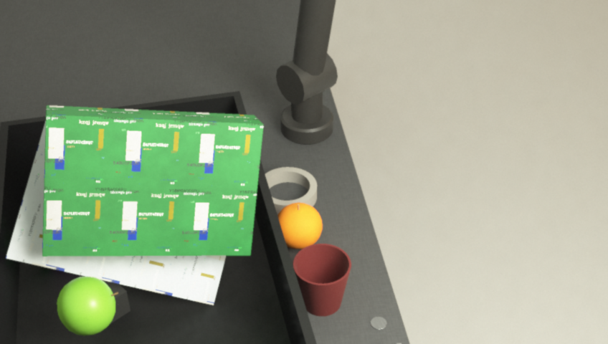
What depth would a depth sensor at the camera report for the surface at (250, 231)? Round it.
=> 1.2 meters.
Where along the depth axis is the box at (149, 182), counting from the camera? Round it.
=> 1.1 meters.
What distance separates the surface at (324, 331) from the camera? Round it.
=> 1.2 meters.
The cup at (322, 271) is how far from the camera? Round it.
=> 1.2 meters.
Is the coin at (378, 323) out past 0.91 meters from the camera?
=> Yes.
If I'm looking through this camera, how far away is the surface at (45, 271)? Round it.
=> 1.3 meters.
